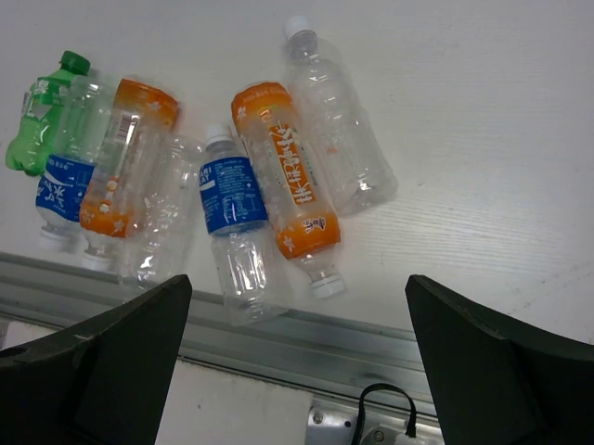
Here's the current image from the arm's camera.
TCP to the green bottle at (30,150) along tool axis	27 centimetres
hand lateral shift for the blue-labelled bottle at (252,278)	Left: 5 centimetres
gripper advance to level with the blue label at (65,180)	22 centimetres
